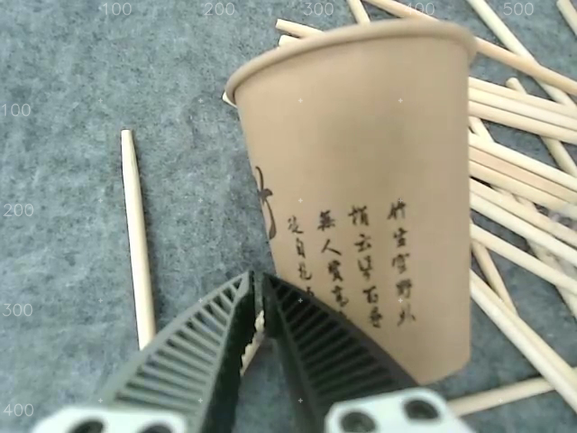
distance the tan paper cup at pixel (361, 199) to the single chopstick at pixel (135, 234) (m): 0.093
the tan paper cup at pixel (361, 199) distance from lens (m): 0.108
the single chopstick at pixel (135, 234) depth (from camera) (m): 0.159
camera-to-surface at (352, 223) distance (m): 0.111
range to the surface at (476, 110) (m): 0.174
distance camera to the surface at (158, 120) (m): 0.170
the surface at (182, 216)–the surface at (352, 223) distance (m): 0.082
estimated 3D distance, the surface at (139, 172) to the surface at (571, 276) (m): 0.173
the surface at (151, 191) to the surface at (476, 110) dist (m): 0.139
